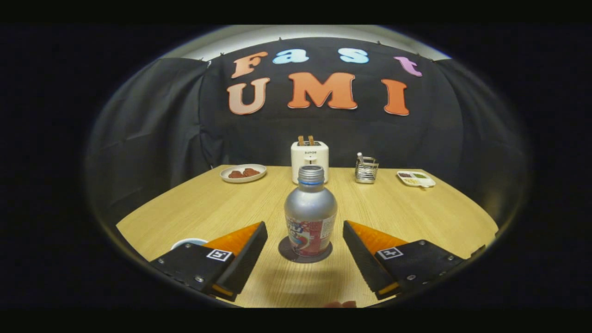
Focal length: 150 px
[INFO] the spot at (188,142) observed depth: 77.7 cm
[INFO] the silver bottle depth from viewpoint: 17.2 cm
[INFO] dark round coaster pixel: (301,259)
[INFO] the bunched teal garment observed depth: not visible
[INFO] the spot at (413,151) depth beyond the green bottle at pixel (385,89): green bottle not found
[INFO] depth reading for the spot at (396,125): 66.4 cm
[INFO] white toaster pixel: (310,159)
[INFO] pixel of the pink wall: no pink wall in view
